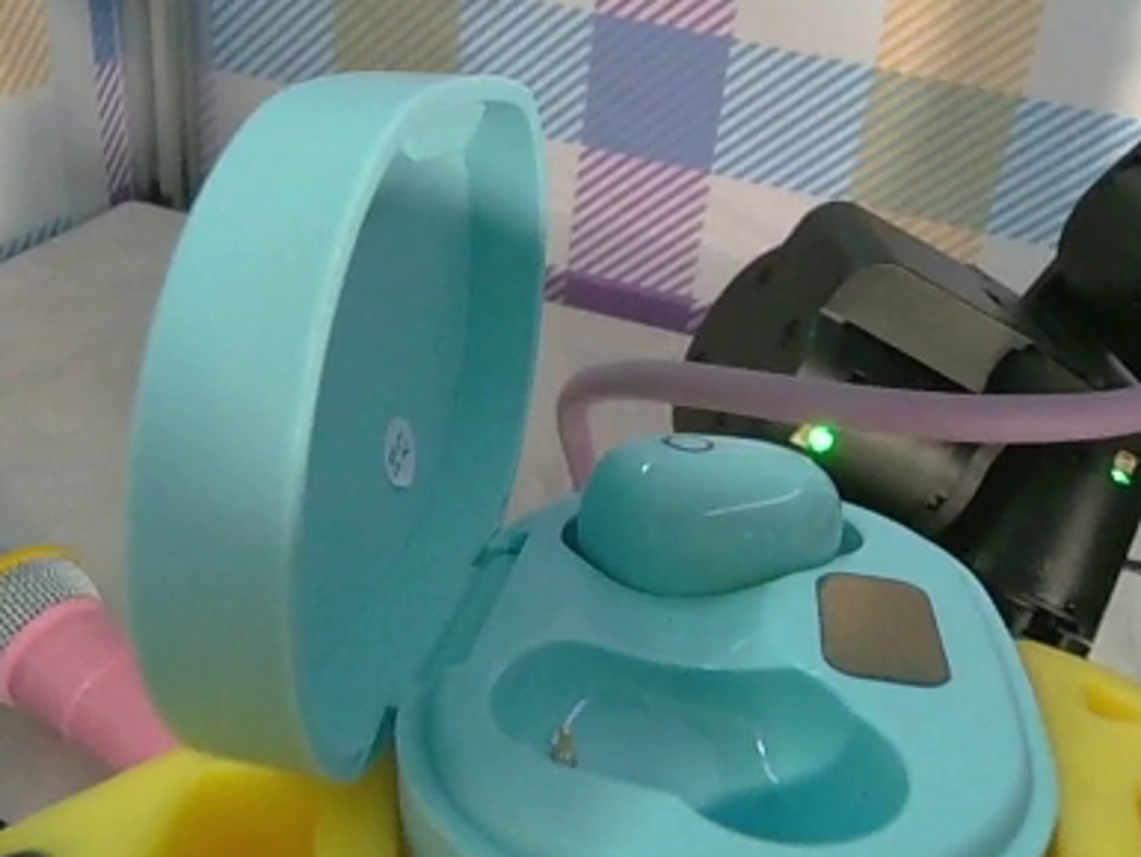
The longest side of the earbud is approximately 2.0 centimeters.
The lid at pixel column 250, row 582 lies at a distance from the earbud at pixel column 686, row 514 of about 3.6 centimeters.
Along the camera's viewing axis, the charging case is 6.7 centimeters out.
